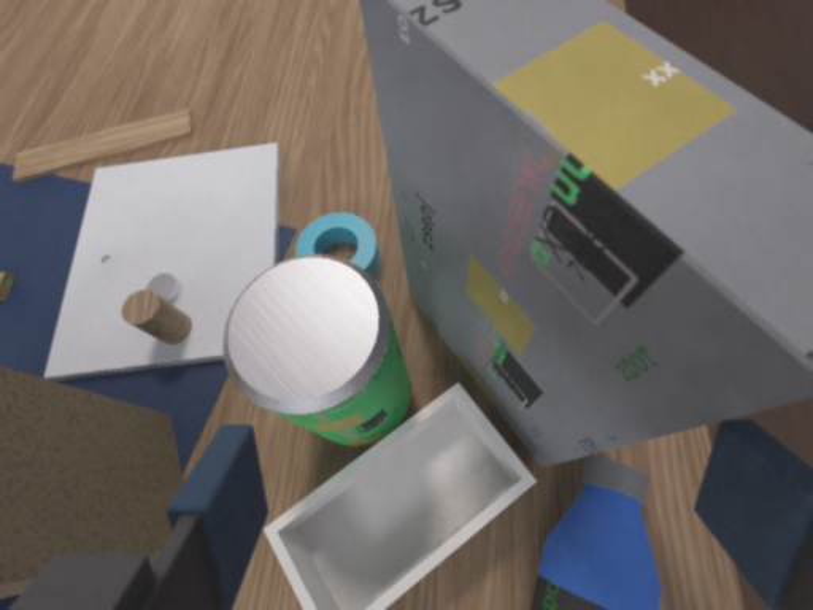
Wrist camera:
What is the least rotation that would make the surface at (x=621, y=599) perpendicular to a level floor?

84°

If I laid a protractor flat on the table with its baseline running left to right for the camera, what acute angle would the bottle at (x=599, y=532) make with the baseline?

69°

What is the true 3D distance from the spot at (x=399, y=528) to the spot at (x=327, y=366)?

5.2 in

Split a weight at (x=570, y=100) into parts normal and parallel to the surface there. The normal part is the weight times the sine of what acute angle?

90°

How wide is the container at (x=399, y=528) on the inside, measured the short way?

2.1 in

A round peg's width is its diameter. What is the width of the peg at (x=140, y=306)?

0.9 in

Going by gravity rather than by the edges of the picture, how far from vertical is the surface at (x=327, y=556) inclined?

90°

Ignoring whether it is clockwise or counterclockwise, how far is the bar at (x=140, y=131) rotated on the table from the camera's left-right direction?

15°

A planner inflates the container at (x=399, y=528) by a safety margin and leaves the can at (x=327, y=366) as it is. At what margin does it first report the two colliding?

0.2 in

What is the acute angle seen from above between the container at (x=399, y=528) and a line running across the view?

36°

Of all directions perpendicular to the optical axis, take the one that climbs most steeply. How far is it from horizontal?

24°

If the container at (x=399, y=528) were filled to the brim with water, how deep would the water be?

1.2 in

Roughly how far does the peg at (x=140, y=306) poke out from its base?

1.5 in

